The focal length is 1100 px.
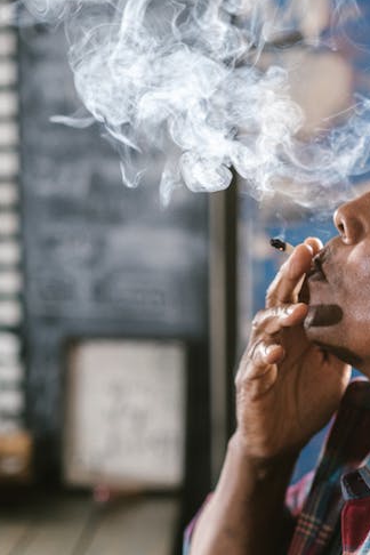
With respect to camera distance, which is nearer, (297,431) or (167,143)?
(297,431)

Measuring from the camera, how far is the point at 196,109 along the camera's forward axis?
7.49 ft

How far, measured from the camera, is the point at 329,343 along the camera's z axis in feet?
4.63

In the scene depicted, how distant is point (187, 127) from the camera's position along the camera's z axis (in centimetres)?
243

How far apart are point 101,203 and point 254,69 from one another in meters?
0.62

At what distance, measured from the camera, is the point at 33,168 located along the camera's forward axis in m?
3.14

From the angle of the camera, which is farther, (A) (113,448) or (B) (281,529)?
(A) (113,448)

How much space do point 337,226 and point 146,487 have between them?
5.48 ft

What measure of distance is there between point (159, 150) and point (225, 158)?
0.70 m

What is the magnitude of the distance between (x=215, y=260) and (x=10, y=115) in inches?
26.8

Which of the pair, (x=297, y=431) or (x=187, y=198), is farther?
(x=187, y=198)

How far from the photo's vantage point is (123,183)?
10.2 feet

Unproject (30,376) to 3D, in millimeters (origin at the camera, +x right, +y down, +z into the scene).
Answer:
(-439, 283, 3153)

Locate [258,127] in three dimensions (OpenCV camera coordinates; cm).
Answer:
(16, -32, 240)

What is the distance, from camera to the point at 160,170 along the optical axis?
122 inches

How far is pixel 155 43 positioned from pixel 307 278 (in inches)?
46.7

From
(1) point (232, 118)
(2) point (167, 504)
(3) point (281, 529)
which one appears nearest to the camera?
(3) point (281, 529)

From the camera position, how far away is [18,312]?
3152mm

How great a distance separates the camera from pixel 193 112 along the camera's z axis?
2.30 m

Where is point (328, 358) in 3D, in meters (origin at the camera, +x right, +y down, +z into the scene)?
(0.23, 0.13, 1.72)

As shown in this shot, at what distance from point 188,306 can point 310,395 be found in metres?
1.43

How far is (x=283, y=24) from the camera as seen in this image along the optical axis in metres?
2.90

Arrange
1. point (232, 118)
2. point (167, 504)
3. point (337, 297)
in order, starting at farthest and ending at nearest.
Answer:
point (167, 504) → point (232, 118) → point (337, 297)
